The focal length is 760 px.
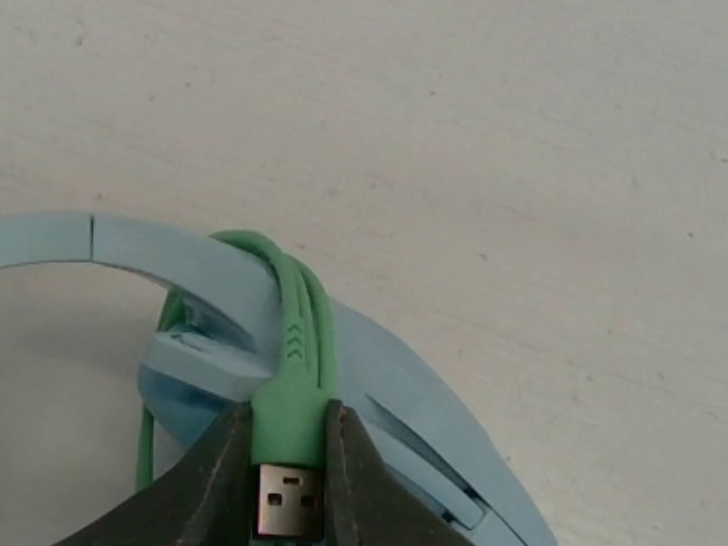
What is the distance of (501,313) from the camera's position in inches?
10.34

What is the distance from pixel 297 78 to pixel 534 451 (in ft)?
0.513

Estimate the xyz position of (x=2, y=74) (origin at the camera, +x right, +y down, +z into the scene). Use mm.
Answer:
(-129, -71, 271)

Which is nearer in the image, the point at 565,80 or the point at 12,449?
the point at 12,449

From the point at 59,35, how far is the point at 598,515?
25.2 centimetres

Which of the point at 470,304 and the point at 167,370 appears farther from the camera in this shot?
the point at 470,304

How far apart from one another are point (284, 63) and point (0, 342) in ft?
0.462

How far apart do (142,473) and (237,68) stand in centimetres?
14.9

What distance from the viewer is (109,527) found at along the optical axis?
8.4 cm

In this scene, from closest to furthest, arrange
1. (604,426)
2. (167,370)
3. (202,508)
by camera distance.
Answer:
(202,508), (167,370), (604,426)

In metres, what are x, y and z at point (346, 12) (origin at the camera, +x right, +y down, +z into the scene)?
(-0.007, -0.098, 0.297)

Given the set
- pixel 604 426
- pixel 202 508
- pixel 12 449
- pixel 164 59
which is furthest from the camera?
pixel 164 59

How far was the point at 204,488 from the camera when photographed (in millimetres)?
97

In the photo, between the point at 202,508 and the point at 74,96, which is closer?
the point at 202,508

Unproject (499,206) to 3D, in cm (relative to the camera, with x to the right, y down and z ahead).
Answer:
(4.8, -2.3, 27.6)

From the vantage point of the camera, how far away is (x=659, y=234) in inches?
11.02

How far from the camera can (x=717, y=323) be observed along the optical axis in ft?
0.889

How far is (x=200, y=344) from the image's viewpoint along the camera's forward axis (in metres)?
0.149

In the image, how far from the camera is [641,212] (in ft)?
0.925

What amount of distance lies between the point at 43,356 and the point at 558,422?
17.0 cm

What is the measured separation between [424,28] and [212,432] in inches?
8.47

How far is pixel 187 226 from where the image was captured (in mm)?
260

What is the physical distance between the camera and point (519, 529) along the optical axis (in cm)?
16.3
